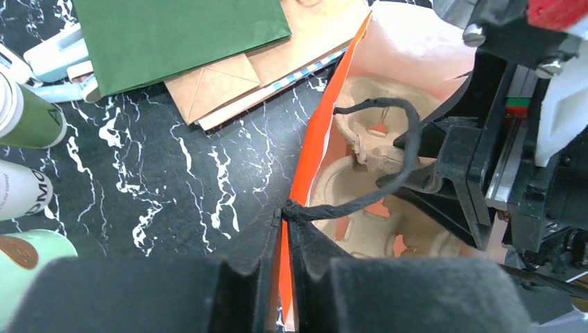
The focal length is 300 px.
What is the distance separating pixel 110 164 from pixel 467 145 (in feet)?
1.452

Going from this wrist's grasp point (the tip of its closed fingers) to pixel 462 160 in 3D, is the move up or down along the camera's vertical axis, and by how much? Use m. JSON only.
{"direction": "up", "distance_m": 0.021}

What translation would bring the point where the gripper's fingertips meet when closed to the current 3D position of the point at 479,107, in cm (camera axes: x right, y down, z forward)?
(10.2, -5.0, 0.6)

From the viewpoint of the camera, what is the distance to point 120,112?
0.429 meters

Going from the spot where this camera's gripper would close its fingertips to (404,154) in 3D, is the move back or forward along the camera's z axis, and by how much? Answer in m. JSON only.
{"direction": "forward", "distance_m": 0.068}

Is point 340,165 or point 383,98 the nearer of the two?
point 340,165

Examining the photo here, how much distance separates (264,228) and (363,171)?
0.142m

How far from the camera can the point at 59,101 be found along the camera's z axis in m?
0.415

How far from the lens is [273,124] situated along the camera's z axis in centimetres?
45.0

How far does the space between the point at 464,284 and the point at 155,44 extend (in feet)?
1.491

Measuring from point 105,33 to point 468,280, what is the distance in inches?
19.39

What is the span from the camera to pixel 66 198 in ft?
1.340

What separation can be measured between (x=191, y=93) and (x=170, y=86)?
3.2cm

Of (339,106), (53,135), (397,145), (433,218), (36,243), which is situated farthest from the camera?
(53,135)

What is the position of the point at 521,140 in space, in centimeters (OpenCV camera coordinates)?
(8.4, -1.0, 10.7)

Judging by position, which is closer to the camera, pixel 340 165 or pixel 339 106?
pixel 340 165

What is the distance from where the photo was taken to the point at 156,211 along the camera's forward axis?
0.419m

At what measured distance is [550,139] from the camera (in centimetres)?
9.5

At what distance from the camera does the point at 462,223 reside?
0.554 feet

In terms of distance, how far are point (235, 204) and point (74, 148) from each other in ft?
0.783

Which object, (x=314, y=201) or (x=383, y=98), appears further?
(x=383, y=98)

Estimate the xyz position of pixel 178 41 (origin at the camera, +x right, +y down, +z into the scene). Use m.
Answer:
(-0.148, -0.172, 0.402)

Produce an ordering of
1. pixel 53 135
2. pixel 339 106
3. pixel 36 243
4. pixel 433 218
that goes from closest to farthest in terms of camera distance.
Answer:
pixel 433 218 < pixel 339 106 < pixel 36 243 < pixel 53 135

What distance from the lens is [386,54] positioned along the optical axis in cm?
24.4

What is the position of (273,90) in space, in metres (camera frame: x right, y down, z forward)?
(-0.021, -0.111, 0.423)

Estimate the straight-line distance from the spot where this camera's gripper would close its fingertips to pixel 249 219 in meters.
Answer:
0.292

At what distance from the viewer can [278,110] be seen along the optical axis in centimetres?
45.3
